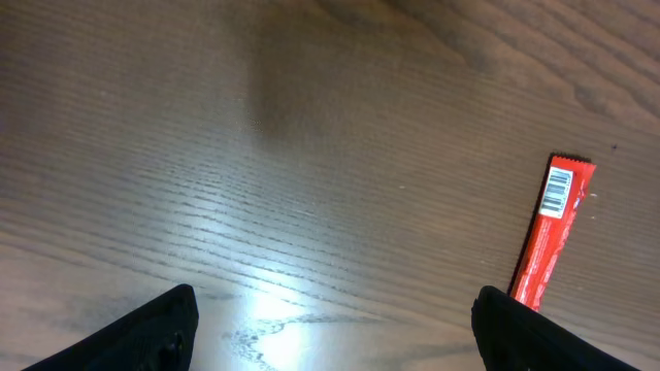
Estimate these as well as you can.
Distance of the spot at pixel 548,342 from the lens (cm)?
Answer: 6.3 centimetres
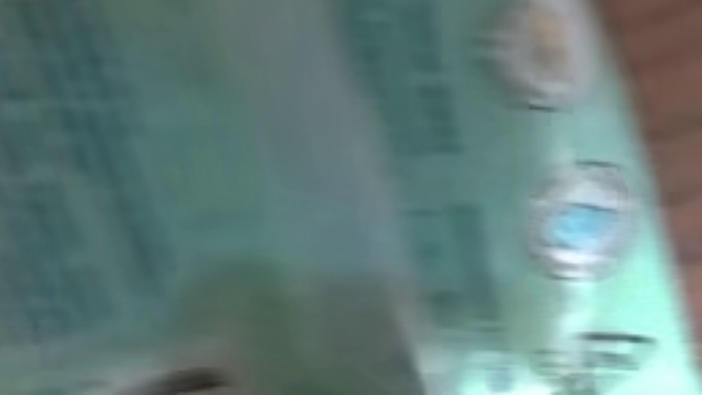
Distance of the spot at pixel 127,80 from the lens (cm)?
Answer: 9.8 centimetres
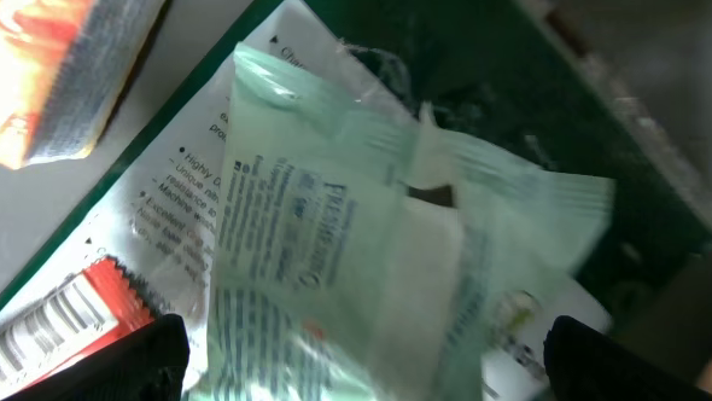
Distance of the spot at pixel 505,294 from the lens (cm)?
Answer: 10.8 centimetres
